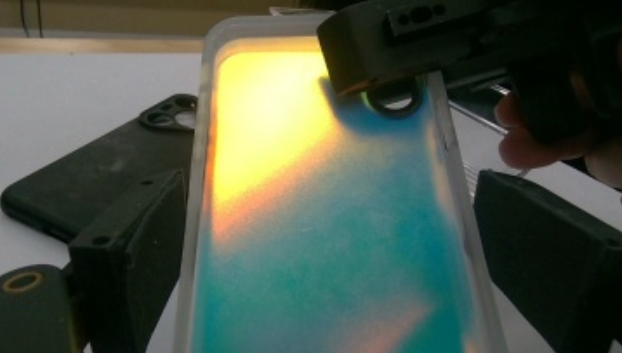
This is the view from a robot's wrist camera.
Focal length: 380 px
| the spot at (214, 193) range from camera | 9 cm |
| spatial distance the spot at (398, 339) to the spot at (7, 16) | 182 cm |
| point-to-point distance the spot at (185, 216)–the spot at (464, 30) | 9 cm |
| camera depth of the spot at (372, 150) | 9 cm |
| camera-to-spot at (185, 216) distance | 9 cm |
